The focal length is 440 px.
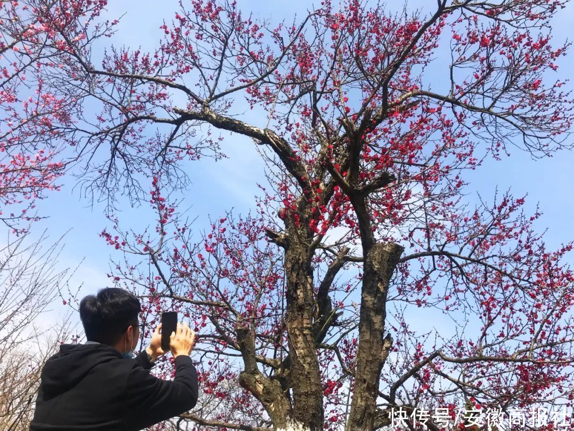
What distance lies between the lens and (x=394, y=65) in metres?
4.68

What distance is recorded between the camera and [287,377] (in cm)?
565

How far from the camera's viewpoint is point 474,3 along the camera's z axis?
543 centimetres

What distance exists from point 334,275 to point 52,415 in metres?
5.11

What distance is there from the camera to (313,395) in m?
4.96

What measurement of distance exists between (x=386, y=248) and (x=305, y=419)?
82.8 inches

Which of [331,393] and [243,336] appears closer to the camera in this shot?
[243,336]

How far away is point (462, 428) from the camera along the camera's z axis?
20.1 ft

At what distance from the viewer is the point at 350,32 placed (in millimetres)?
6098

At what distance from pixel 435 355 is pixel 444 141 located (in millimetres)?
3094

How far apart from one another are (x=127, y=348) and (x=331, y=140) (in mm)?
4857

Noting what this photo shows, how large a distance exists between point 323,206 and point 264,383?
246cm

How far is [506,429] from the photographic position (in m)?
5.67

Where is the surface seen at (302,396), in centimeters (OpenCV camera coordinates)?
(18, 204, 498)

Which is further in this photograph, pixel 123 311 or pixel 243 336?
pixel 243 336

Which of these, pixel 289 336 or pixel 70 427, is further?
pixel 289 336

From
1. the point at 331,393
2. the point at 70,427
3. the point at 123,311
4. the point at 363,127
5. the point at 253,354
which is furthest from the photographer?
the point at 331,393

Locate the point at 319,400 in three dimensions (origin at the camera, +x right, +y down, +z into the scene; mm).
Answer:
(363, 2090, 4973)

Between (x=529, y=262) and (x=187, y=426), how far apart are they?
6606mm

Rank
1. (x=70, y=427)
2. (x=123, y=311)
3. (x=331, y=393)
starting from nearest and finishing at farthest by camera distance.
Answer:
1. (x=70, y=427)
2. (x=123, y=311)
3. (x=331, y=393)

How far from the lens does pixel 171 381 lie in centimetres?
191

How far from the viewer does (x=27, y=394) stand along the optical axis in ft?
19.4

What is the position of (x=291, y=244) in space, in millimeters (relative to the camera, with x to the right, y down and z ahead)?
(61, 392, 5969)
